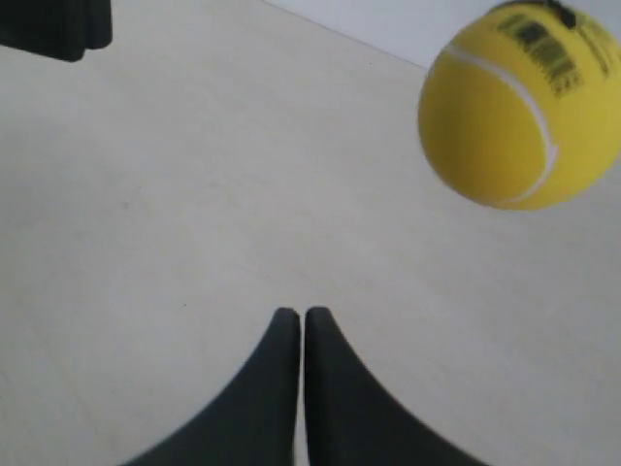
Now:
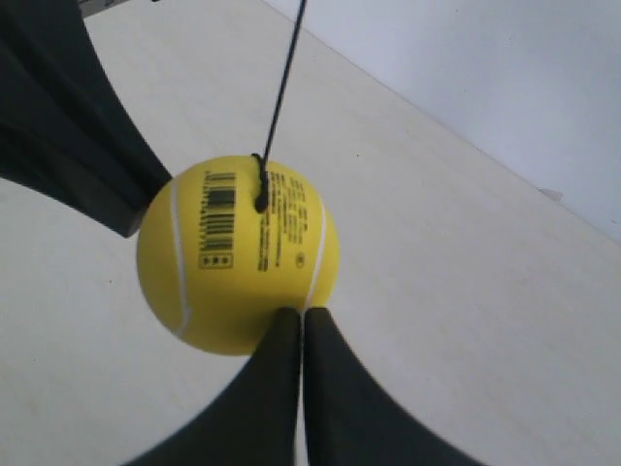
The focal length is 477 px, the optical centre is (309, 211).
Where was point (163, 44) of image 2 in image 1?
[220, 76]
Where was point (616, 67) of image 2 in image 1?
out of view
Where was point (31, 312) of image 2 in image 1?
[111, 342]
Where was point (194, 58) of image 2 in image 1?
[250, 84]
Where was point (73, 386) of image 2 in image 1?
[156, 416]
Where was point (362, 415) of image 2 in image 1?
on the gripper
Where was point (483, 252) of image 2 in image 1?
[596, 233]
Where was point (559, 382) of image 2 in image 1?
out of view
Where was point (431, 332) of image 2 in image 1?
[548, 328]
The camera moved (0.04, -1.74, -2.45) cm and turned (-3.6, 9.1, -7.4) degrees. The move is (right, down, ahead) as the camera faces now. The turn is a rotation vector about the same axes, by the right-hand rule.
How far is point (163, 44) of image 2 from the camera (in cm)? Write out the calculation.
Same point in image 1: (220, 76)
Lens distortion: small
With the camera's turn undone = (220, 76) rotated by (3.6, -9.1, 7.4) degrees = (158, 20)
Parallax in y = 20 − 44 = -24 px
Pixels from centre = 20 − 211 = -191 px
Depth = (focal length × move down − pixels from centre × move ahead) / parallax = (477 × (-1.74) − (-191) × (-2.45)) / (-24) = (-829.98 − 467.95) / (-24) = -1297.93 / (-24) = 54.1 cm
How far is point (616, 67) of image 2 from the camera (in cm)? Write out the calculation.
Same point in image 1: out of view, so can't triangulate
Estimated depth ≈ 38.8 cm
